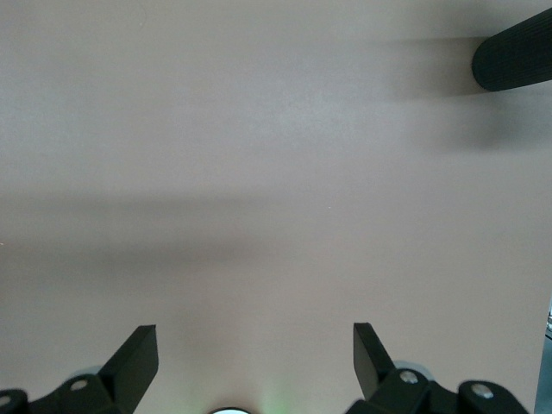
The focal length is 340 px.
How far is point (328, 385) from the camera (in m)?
0.71
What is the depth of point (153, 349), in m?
0.15
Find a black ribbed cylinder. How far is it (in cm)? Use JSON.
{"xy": [514, 58], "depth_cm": 48.9}
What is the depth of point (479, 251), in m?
0.67
